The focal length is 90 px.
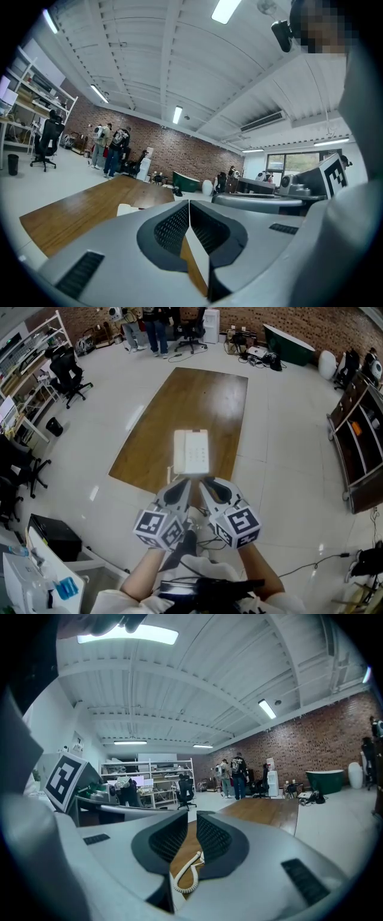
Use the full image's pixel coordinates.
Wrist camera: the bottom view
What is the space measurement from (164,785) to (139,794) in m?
2.070

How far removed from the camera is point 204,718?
9.054 ft

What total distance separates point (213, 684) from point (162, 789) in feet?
13.323

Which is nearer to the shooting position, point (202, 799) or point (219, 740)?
point (202, 799)

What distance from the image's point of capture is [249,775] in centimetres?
325.7

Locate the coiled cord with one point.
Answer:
[188, 877]

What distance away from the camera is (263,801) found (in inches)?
27.58

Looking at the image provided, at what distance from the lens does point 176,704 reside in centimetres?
202.6

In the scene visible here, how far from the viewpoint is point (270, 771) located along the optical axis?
244.2cm

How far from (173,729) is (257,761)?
3604 millimetres

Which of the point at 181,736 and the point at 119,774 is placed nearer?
the point at 119,774

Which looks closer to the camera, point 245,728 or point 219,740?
point 245,728

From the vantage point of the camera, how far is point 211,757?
5.735m

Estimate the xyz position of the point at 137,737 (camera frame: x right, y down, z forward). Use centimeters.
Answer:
(-231.0, -119.5, 339.9)

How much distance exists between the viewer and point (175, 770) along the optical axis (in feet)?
13.166

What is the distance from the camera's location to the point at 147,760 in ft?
17.239

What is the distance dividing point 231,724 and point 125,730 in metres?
3.824

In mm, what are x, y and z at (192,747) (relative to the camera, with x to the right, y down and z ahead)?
(1, -1039, 5141)
